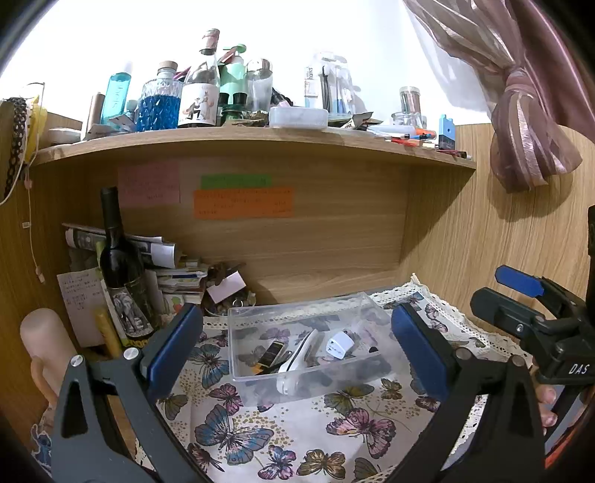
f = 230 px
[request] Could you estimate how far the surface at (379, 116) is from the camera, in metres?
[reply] roughly 0.496 m
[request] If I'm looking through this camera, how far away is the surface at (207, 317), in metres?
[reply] roughly 0.378 m
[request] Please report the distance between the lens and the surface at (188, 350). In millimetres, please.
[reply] roughly 84 mm
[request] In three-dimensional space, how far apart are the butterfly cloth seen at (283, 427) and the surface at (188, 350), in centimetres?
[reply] roughly 23.1 cm
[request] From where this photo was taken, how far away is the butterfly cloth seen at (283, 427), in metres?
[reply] roughly 0.215 m
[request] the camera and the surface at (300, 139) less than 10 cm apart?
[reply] no
